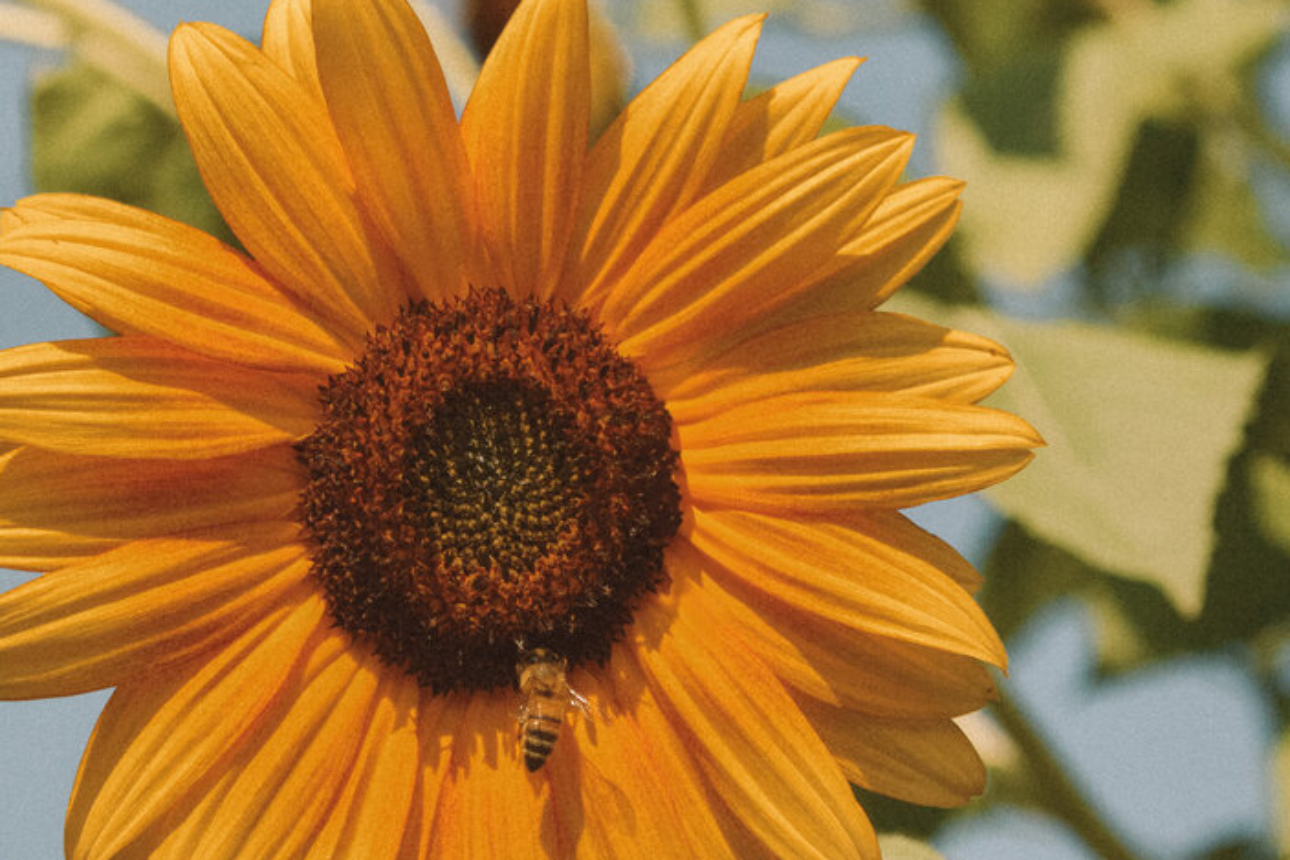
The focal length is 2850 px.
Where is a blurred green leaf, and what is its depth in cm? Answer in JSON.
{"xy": [1124, 444], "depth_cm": 37.1}
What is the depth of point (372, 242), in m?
0.31
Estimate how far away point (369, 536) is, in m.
0.32
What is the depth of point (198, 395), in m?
0.30
